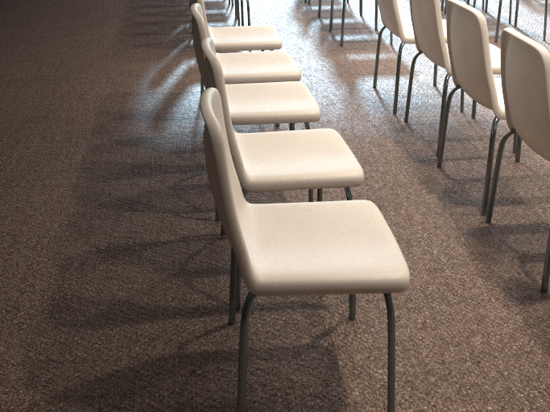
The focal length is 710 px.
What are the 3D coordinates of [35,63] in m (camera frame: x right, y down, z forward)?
(-1.85, -1.08, 5.26)

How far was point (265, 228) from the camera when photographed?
2.17m

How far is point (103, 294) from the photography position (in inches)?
104

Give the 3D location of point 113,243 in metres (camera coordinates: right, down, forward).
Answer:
(-0.67, 0.15, 2.96)

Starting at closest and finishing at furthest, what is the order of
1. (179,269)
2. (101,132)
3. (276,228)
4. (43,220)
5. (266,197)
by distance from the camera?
(276,228) → (179,269) → (43,220) → (266,197) → (101,132)

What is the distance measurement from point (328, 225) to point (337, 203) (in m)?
0.12

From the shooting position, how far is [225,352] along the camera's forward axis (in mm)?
2398

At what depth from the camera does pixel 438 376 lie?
2326 mm

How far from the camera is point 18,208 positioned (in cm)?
322

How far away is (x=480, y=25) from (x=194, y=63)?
279cm

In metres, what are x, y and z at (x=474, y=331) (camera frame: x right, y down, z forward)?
(0.66, 0.40, 2.52)

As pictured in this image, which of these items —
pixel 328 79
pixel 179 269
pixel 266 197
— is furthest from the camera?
pixel 328 79

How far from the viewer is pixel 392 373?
2024 millimetres

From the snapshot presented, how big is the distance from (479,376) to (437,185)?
130cm

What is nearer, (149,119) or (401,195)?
(401,195)

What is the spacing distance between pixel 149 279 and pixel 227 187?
1070 mm

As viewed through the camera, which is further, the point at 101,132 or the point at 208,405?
the point at 101,132

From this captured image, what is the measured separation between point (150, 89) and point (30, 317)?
97.1 inches

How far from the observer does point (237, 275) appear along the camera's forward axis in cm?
253

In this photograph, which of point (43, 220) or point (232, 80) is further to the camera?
point (232, 80)

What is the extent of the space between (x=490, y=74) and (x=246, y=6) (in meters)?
4.54

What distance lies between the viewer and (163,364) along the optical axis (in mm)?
2340

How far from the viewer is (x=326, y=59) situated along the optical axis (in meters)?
5.37
